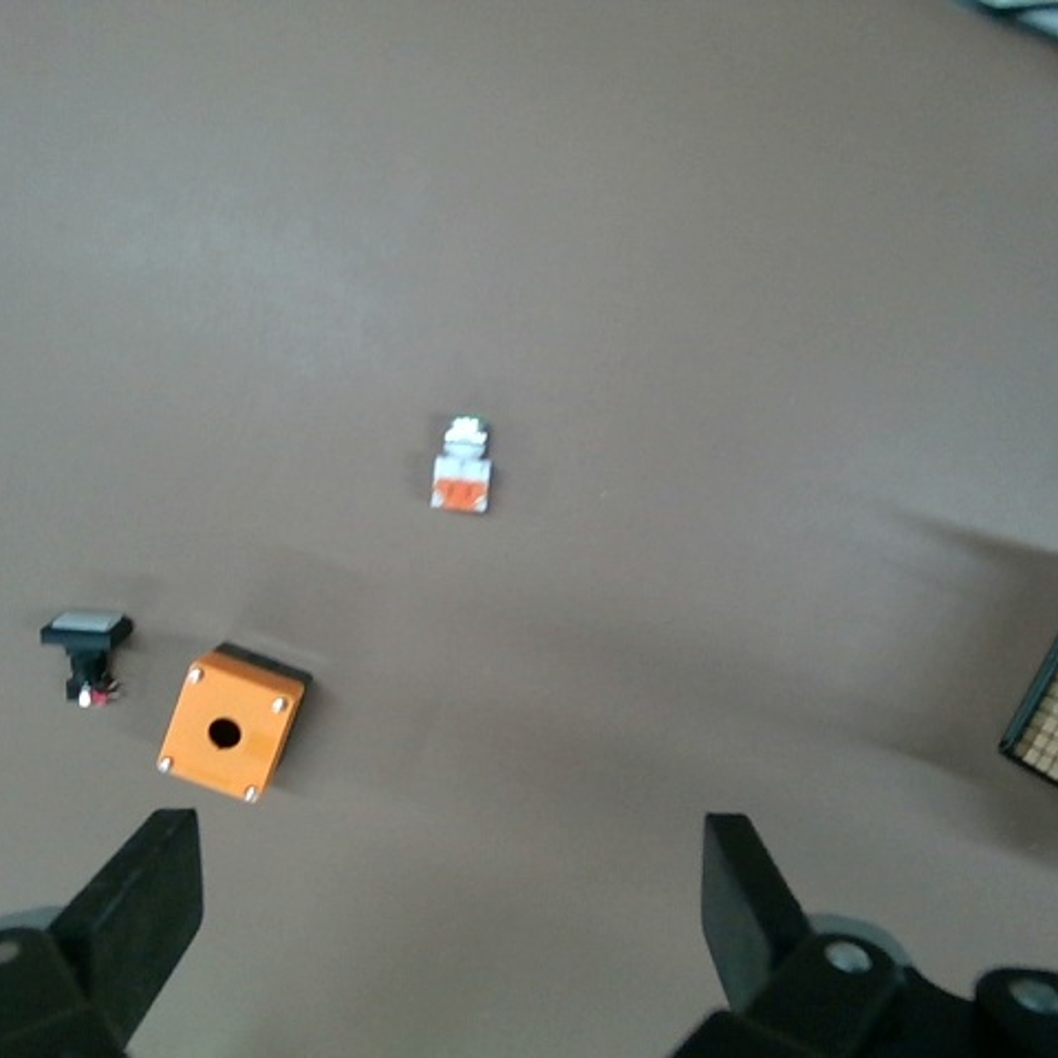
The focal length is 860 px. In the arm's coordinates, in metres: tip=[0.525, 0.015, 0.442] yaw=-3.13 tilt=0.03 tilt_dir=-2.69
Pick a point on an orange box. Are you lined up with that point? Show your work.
Orange box: at (236, 710)
Where the gripper would land: (474, 578)
Offset right in the image ~ -0.157 m
Offset up in the image ~ -0.076 m
Image right, in the arm's axes = (cos(yaw), sin(yaw)) = (cos(-3.13), sin(-3.13)) = (-1.000, -0.012)
Image up, in the arm's axes = (-sin(yaw), cos(yaw)) = (0.012, -1.000)
Move = offset right * image right + offset up * image up = -0.157 * (-1.000, -0.012) + (-0.076) * (0.012, -1.000) = (0.156, 0.078) m
New position = tip + move = (0.525, 0.015) + (0.156, 0.078) = (0.681, 0.093) m
Distance to move = sqrt(0.156**2 + 0.078**2) = 0.174 m
Lined up (within 0.02 m)? 0.174 >= 0.02, so no
